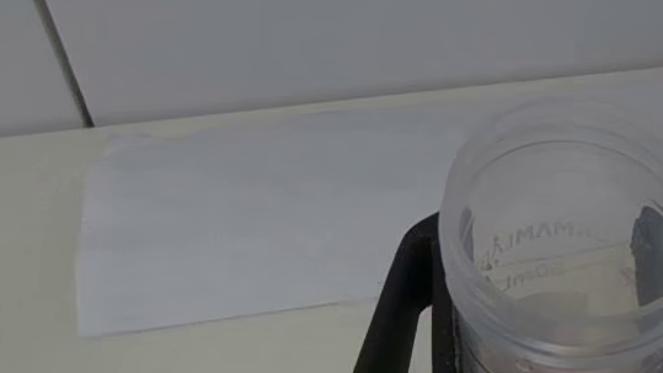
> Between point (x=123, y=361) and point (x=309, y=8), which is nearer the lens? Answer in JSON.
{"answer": "point (x=123, y=361)"}
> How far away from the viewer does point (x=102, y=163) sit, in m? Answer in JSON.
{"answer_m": 0.351}
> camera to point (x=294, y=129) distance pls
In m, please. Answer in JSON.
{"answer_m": 0.351}
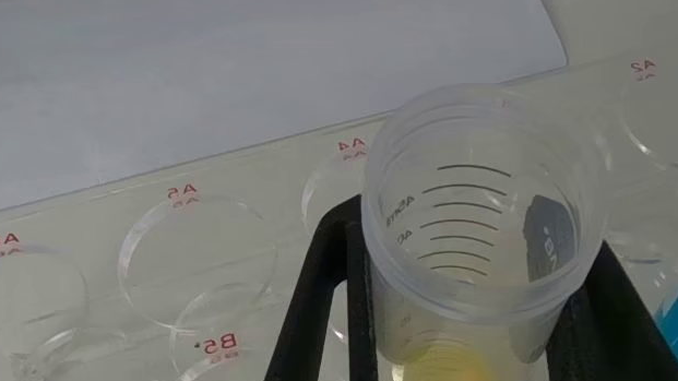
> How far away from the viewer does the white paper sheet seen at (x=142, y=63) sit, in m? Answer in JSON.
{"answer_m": 0.274}
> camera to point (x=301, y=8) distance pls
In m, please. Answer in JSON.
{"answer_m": 0.289}
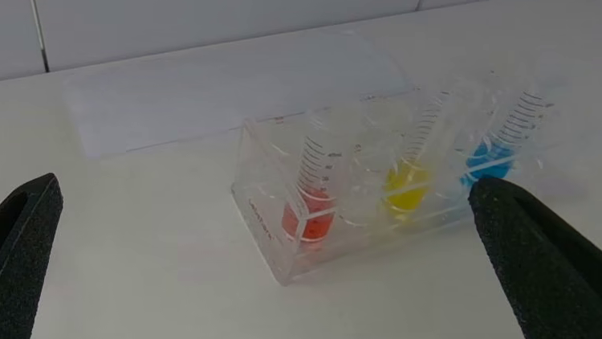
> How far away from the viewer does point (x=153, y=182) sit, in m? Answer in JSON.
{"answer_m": 0.378}
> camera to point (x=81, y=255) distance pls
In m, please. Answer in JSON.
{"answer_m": 0.326}
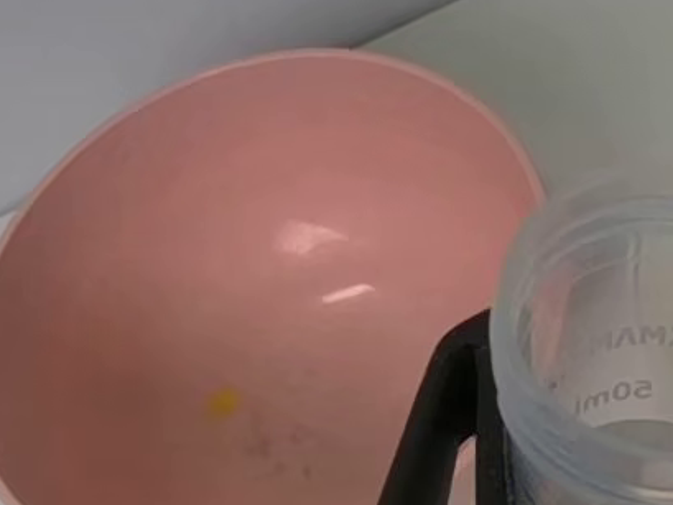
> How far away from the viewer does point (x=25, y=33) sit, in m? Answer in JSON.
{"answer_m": 0.365}
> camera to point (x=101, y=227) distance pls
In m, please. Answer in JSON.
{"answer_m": 0.318}
